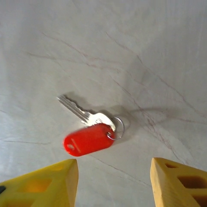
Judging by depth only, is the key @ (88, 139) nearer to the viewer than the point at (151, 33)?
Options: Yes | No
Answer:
No
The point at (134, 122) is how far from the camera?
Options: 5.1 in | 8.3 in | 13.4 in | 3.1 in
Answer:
5.1 in
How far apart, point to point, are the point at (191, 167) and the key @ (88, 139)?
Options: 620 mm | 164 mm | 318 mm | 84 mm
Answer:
84 mm
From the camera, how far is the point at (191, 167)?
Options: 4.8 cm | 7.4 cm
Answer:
7.4 cm
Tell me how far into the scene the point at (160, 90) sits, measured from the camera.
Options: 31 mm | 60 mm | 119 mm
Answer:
119 mm
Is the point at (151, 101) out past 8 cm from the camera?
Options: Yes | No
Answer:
Yes
